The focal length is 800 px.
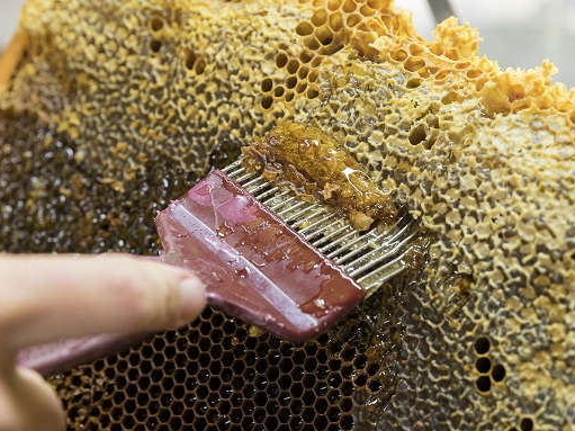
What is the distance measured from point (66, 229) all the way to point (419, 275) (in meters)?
0.58

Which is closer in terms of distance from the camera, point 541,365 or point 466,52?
point 541,365

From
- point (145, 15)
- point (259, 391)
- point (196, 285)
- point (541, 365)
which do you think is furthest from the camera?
point (145, 15)

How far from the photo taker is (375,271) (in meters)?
0.92

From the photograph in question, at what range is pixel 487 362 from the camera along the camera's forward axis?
0.91 metres

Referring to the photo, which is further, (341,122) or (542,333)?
(341,122)

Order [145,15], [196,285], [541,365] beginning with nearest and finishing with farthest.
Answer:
1. [196,285]
2. [541,365]
3. [145,15]

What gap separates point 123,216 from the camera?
1205 mm

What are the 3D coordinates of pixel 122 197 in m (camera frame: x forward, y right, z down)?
(1.21, -0.25, -0.03)

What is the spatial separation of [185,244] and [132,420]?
1.08 feet

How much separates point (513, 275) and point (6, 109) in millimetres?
883

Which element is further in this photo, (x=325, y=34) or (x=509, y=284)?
(x=325, y=34)

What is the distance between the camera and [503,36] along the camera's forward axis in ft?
10.4

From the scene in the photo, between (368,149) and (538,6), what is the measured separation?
2.30 metres

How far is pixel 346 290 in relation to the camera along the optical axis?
89 cm

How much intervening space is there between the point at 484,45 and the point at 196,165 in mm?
2189

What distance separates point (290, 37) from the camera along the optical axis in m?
1.11

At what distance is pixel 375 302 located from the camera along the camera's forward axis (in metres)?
0.98

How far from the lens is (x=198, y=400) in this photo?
107 cm

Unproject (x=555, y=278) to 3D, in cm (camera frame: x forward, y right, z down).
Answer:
(87, 30, 7)

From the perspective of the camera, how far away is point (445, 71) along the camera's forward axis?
101 cm

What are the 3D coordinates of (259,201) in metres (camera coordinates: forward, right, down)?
(0.99, -0.03, -0.02)

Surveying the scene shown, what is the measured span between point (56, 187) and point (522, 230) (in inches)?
28.8
